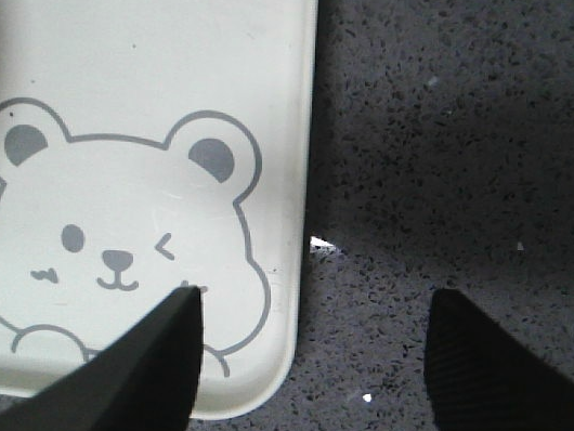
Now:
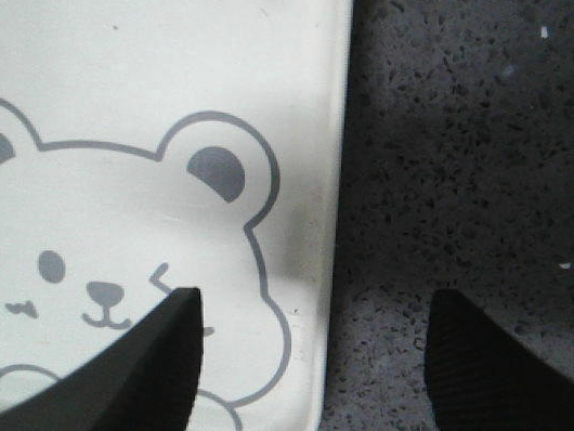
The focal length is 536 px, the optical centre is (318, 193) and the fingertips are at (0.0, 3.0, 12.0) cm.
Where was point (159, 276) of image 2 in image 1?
[163, 244]
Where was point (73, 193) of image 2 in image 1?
[94, 176]
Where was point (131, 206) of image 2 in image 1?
[142, 186]
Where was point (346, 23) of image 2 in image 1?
[311, 45]
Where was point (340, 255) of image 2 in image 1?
[309, 226]
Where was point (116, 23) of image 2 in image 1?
[134, 42]
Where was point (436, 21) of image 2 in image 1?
[379, 44]
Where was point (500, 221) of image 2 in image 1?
[432, 196]
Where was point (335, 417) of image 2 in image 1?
[306, 363]
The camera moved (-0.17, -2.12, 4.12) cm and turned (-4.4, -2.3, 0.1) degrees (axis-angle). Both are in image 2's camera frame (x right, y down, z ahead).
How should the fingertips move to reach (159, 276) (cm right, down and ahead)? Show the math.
In image 1: (163, 244)
Lens distortion: small
Corrected for the turn = (163, 244) rotated by (4.4, 2.3, -0.1) degrees = (187, 203)
Shift in y = 203 - 276 = -73 px
Pixels from centre = 203 - 193 = 10 px
Depth = (focal length * move down - pixels from centre * move ahead) / shift = (536 * (-2.12) - 10 * 4.12) / (-73) = (-1136.32 - 41.2) / (-73) = -1177.52 / (-73) = 16.1 cm
Right of the camera = (x - centre x) * depth / focal length = (159 - 318) * 16.1 / 536 = -4.8 cm
Down from the camera = (y - centre y) * depth / focal length = (276 - 193) * 16.1 / 536 = 2.5 cm
Offset = (right, down, depth) - fingertips = (-4.8, 2.5, 16.1) - (0.0, 3.0, 12.0) = (-4.8, -0.5, 4.1) cm
Would the fingertips close on that exact spot? no
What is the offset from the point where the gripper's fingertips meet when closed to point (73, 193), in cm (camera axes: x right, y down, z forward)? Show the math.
In image 1: (94, 176)
Lens distortion: small
Corrected for the turn = (94, 176) rotated by (4.4, 2.3, -0.1) degrees = (118, 136)
Shift in y = 136 - 193 = -57 px
Pixels from centre = 136 - 193 = -57 px
Depth = (focal length * move down - pixels from centre * move ahead) / shift = (536 * (-2.12) - (-57) * 4.12) / (-57) = (-1136.32 - (-234.84)) / (-57) = -901.48 / (-57) = 15.8 cm
Right of the camera = (x - centre x) * depth / focal length = (73 - 318) * 15.8 / 536 = -7.2 cm
Down from the camera = (y - centre y) * depth / focal length = (193 - 193) * 15.8 / 536 = 0.0 cm
Offset = (right, down, depth) - fingertips = (-7.2, 0.0, 15.8) - (0.0, 3.0, 12.0) = (-7.2, -3.0, 3.8) cm
Would the fingertips close on that exact spot? no
